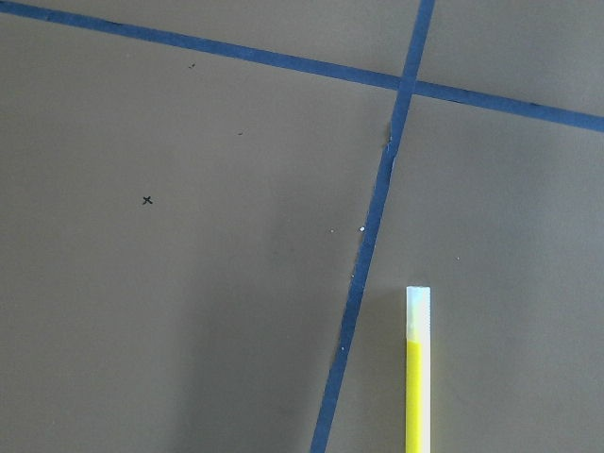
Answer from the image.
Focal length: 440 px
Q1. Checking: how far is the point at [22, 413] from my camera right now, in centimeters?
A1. Approximately 32.7 cm.

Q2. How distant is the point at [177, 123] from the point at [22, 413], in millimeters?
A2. Somewhere around 249 mm.

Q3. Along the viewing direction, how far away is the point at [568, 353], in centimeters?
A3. Estimated at 29.3 cm.

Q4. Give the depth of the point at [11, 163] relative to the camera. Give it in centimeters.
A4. Somewhere near 34.1 cm.

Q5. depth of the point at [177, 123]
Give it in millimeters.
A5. Depth: 330 mm.

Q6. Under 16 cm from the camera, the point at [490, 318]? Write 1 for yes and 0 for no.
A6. 0

